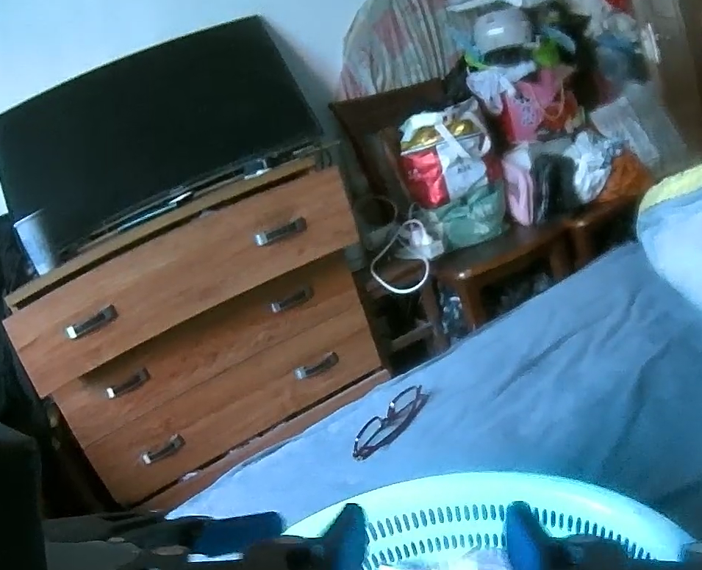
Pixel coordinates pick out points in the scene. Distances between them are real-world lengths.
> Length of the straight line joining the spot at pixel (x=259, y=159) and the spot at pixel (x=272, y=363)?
around 0.54 meters
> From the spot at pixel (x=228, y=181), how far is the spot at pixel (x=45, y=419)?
around 0.76 meters
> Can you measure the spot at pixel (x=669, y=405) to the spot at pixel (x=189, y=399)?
around 1.06 meters
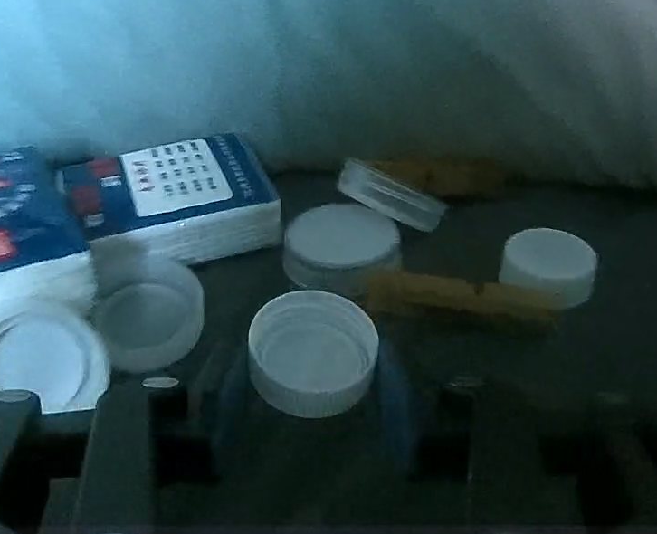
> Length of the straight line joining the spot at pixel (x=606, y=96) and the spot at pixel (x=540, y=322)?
around 0.10 meters
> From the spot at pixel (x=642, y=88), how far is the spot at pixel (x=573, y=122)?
around 0.03 meters
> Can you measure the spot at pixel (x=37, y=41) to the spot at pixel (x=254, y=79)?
around 0.08 meters
